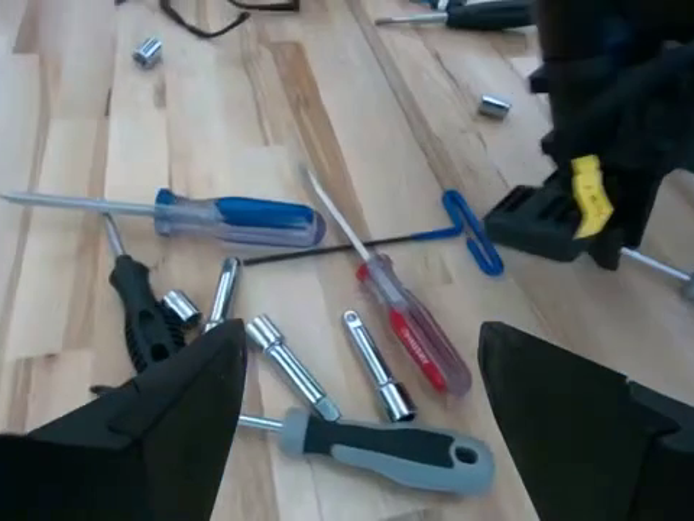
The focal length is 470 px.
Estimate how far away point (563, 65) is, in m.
0.246
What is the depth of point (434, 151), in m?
0.394
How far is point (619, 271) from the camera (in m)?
0.333
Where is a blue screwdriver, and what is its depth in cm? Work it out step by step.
Pixel: (233, 217)
Endpoints: (2, 195), (324, 229)
Size in pixels = √((324 - 2)² + (229 - 195)²) = 324 px
Real size ≈ 21.8 cm
Distance from the camera = focal length · real size / size in pixels = 470 · 21.8 / 324 = 31.6 cm
